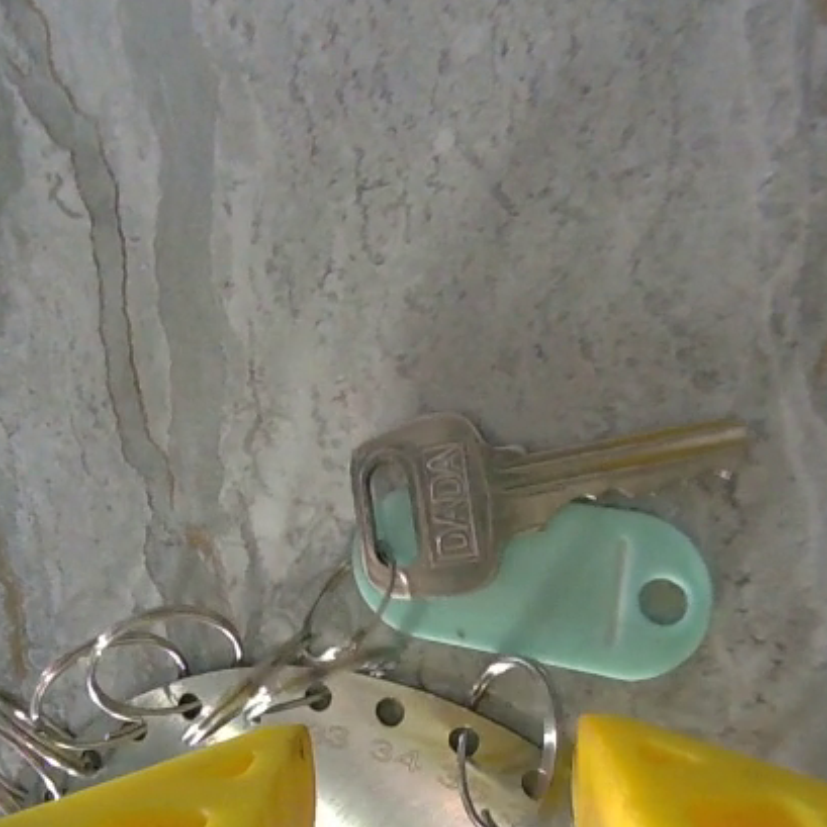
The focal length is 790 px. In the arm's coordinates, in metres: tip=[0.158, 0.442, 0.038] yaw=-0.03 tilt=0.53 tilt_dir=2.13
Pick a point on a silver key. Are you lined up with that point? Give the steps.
Silver key: pixel (480, 494)
Going straight down, the gripper lands at: (486, 707)
Error right in the picture ≈ 0.000 m
Error up in the picture ≈ 0.031 m
Picture right, in the arm's axes = (cos(yaw), sin(yaw)) = (cos(-0.03), sin(-0.03)) = (1.000, -0.030)
Picture up, in the arm's axes = (-sin(yaw), cos(yaw)) = (0.030, 1.000)
Move = error right * picture right + error up * picture up = 0.000 * (1.000, -0.030) + 0.031 * (0.030, 1.000) = (0.001, 0.031) m
Target = tip + move = (0.158, 0.442) + (0.001, 0.031) = (0.159, 0.473) m
Distance to move = sqrt(0.001^2 + 0.031^2) = 0.031 m
Lined up (within 0.02 m)? 0.031 >= 0.02, so no
